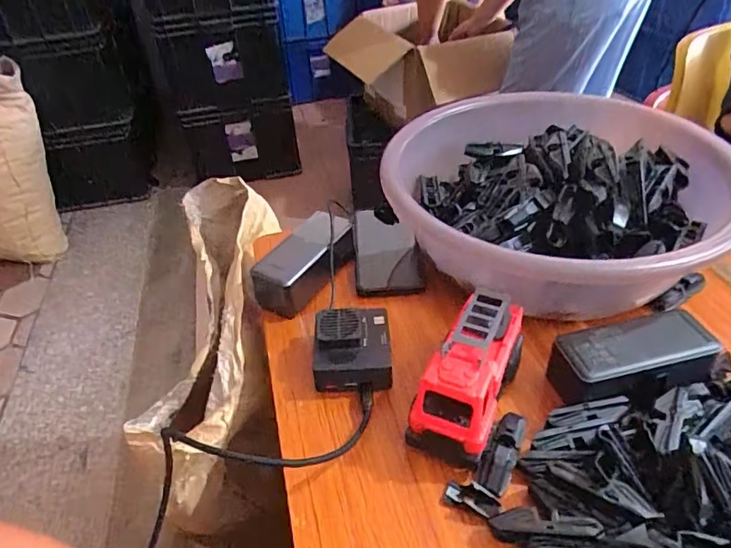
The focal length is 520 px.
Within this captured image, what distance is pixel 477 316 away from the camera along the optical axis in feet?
1.405

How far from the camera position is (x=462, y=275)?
20.46 inches

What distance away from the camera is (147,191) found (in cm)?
220.1

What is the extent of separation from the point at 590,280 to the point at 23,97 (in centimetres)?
202.8

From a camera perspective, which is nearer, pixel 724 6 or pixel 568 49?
pixel 568 49

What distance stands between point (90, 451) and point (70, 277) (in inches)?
30.42

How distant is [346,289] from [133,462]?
0.857m

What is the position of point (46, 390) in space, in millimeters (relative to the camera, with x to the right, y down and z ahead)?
(-871, 317, 1408)

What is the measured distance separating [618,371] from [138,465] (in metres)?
1.110

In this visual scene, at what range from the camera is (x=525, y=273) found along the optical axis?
1.432 feet

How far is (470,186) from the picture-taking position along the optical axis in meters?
0.638

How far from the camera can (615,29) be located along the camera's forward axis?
1162 millimetres

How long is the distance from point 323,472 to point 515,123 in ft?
1.577

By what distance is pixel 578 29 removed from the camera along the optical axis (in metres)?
1.158

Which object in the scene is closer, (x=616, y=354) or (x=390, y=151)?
(x=616, y=354)

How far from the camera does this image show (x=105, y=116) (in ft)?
6.590

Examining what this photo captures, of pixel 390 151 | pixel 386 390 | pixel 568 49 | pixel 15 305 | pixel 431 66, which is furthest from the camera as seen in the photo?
pixel 15 305

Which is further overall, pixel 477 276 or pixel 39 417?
pixel 39 417

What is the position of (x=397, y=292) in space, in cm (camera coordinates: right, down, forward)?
(3.7, 2.1, 58.4)

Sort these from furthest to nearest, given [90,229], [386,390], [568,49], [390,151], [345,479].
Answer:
1. [90,229]
2. [568,49]
3. [390,151]
4. [386,390]
5. [345,479]

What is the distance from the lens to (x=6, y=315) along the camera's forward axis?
1.679 m

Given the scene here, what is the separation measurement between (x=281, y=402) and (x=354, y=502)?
0.113 meters

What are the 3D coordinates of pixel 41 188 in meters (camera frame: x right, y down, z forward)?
(-1.162, -0.308, 1.848)
